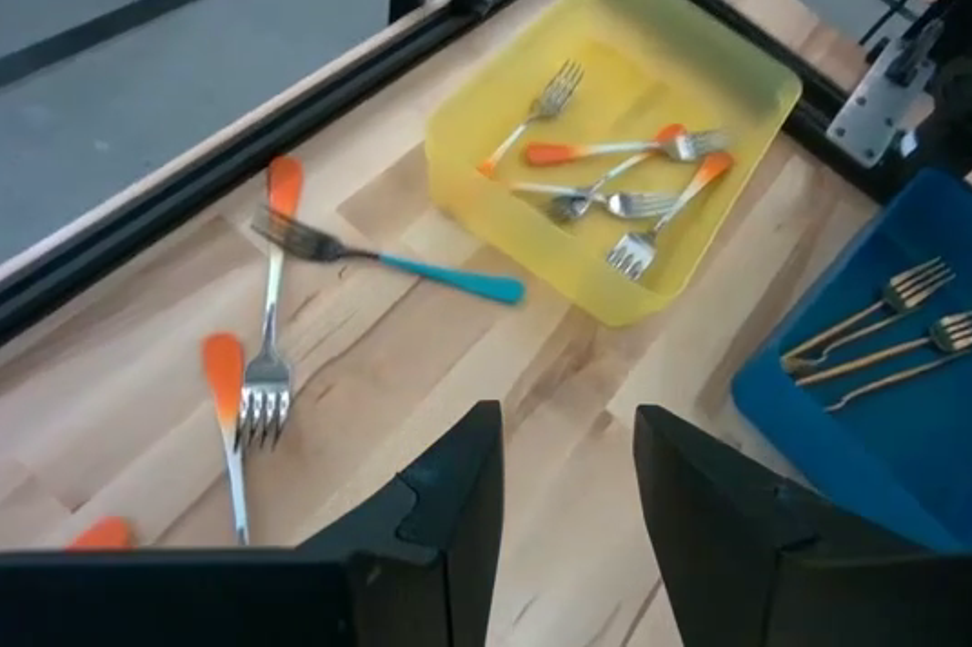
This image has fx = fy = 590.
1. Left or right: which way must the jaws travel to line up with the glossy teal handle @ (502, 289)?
left
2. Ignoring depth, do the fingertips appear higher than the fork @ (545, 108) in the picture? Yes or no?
No
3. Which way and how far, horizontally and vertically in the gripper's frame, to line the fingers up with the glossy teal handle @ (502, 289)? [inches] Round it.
1 to the left, 2 down
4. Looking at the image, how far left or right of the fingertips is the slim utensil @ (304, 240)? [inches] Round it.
6 to the left
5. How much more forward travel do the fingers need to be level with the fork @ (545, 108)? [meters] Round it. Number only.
0.39
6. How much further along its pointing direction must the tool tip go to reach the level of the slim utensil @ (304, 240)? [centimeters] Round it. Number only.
27
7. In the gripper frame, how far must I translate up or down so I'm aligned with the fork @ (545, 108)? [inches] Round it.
2 up
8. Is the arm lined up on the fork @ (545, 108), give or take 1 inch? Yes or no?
No
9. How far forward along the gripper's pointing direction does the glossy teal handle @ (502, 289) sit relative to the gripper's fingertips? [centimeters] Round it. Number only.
28
